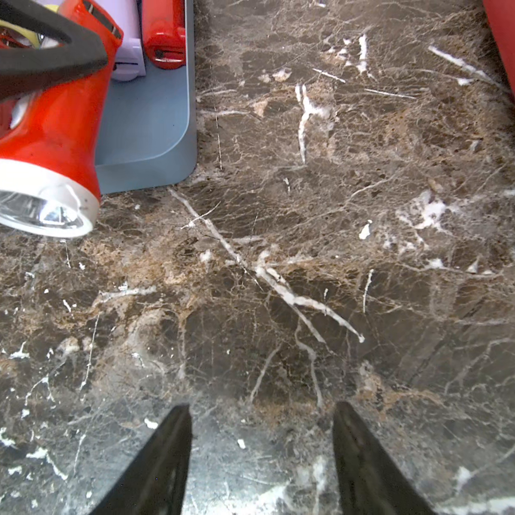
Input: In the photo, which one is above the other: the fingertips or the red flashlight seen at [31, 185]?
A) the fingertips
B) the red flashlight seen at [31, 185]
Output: B)
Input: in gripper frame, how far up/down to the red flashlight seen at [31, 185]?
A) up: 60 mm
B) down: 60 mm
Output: A)
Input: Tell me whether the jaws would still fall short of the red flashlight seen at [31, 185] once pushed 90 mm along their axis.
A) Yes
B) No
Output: B)
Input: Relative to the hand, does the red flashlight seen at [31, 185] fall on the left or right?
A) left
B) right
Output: A)
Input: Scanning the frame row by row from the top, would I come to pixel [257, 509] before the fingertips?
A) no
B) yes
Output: A)
